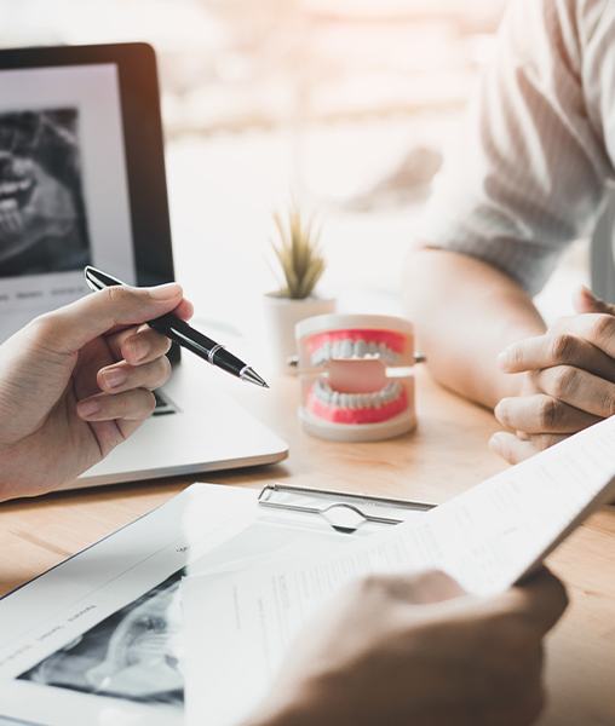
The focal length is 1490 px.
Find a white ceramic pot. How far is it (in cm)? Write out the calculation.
Location: (287, 323)
Edges: (271, 363), (305, 298)
Apparent size = √((305 − 271)² + (363 − 298)²) = 73 px
True size ≈ 5.9 cm
Distance from the camera = focal length × true size / apparent size = 1490 × 5.9 / 73 = 120.4 cm
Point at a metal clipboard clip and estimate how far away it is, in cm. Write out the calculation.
Location: (340, 506)
Edges: (258, 496), (431, 508)
Apparent size = √((431 − 258)² + (508 − 496)²) = 173 px
True size ≈ 10.3 cm
Distance from the camera = focal length × true size / apparent size = 1490 × 10.3 / 173 = 88.7 cm
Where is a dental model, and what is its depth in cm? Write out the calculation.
Location: (356, 376)
Edges: (343, 315), (371, 439)
Apparent size = √((371 − 343)² + (439 − 315)²) = 127 px
True size ≈ 9.0 cm
Distance from the camera = focal length × true size / apparent size = 1490 × 9.0 / 127 = 105.6 cm
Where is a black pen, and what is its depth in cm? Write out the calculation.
Location: (183, 333)
Edges: (84, 270), (268, 386)
Apparent size = √((268 − 84)² + (386 − 270)²) = 218 px
True size ≈ 13.2 cm
Distance from the camera = focal length × true size / apparent size = 1490 × 13.2 / 218 = 90.2 cm
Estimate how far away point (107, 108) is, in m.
1.144
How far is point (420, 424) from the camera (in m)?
1.079
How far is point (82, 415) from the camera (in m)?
0.917
